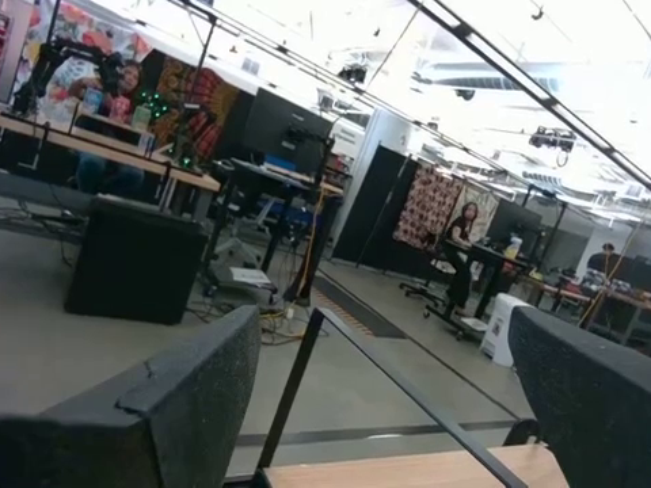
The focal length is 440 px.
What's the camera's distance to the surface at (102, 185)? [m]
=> The depth is 2.585 m.
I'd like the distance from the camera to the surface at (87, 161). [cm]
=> That's 247.5 cm.
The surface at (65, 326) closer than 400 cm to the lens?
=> Yes
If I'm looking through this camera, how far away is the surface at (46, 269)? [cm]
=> It's 270.2 cm away.
